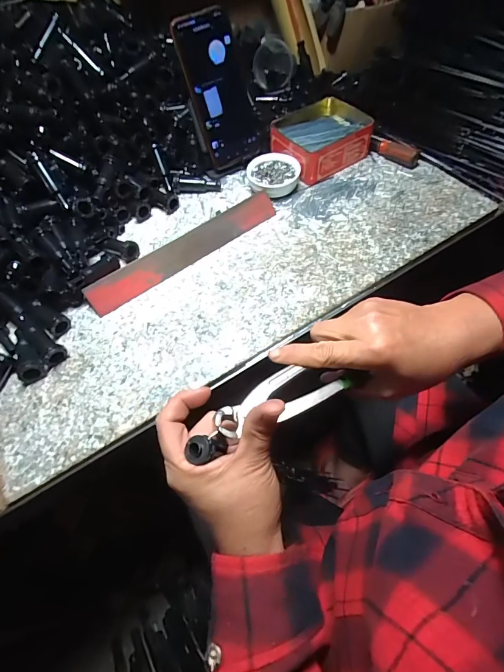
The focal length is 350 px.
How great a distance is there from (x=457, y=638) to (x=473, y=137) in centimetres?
58.0

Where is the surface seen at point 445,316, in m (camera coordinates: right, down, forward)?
(0.150, -0.015, 0.272)

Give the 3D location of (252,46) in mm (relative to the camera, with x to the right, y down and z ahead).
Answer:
(1, -554, 676)

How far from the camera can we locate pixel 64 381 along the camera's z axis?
1.196 feet

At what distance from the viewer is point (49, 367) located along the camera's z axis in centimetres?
36.8

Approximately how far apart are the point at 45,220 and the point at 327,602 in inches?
20.22

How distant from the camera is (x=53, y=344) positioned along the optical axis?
1.202 feet

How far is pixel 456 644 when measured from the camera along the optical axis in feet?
0.502

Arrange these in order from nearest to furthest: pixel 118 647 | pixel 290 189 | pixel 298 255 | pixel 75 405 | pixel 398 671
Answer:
pixel 398 671
pixel 75 405
pixel 298 255
pixel 290 189
pixel 118 647

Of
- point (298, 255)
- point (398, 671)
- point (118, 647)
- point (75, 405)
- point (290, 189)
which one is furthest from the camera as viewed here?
point (118, 647)

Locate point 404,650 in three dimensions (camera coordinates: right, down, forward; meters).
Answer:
(0.069, 0.143, 0.160)

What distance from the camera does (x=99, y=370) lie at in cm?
36.8

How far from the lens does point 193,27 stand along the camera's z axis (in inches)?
16.71

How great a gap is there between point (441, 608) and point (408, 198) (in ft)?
1.514

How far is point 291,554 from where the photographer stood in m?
0.240

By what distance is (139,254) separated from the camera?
454 millimetres

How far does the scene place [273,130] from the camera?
1.694ft

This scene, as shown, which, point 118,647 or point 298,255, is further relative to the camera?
point 118,647

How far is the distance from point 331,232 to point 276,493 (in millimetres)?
334

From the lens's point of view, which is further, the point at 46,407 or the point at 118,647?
the point at 118,647

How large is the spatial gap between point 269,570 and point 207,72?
545mm

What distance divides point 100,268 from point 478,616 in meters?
0.430

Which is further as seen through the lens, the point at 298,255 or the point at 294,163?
the point at 294,163
